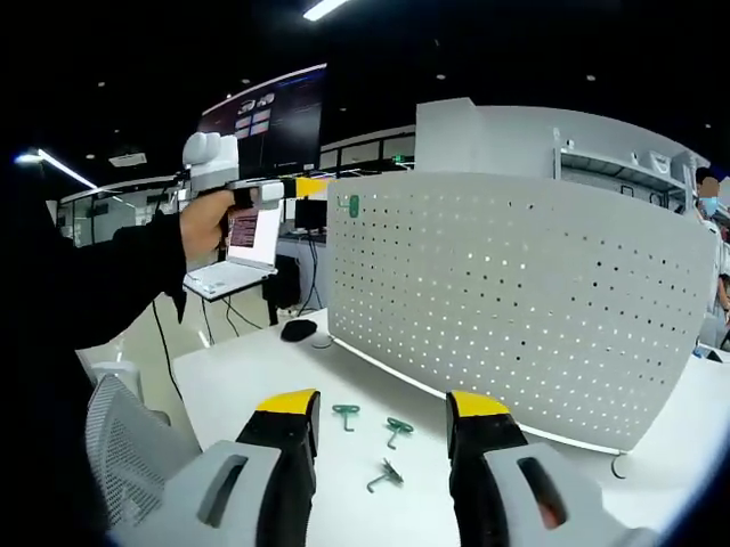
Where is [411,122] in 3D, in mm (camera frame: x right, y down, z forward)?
(496, -2474, 3193)

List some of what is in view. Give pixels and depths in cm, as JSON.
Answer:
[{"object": "pegboard", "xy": [513, 308], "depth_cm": 28.6}]

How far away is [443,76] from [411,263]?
8.562 feet

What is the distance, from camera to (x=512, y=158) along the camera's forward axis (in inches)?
85.56

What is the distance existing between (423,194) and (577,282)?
0.828ft

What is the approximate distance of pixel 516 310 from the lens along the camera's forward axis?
0.285 metres

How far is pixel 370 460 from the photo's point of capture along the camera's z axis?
0.846 ft

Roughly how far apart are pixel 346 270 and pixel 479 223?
0.940ft

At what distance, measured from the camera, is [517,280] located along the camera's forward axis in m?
0.278

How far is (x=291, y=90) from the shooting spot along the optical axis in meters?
0.522

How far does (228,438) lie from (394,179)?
19.35 inches

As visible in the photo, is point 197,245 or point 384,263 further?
point 384,263

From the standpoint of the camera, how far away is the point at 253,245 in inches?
29.97

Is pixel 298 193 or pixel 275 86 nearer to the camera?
pixel 298 193

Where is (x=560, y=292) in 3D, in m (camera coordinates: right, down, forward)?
(0.226, 0.016, 0.240)

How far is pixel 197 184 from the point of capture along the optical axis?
0.687ft

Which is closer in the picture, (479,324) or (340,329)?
(479,324)

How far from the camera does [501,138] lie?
2.187m
